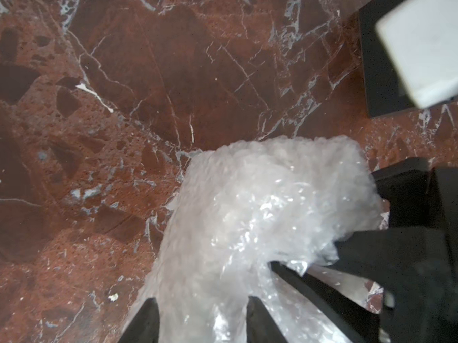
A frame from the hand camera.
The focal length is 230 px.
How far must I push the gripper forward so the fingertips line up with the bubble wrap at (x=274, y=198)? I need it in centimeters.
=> Estimated 3.5 cm.
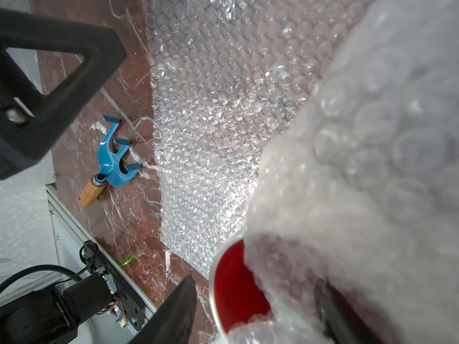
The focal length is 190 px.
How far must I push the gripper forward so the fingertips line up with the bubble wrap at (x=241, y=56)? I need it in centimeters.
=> Estimated 11.2 cm.
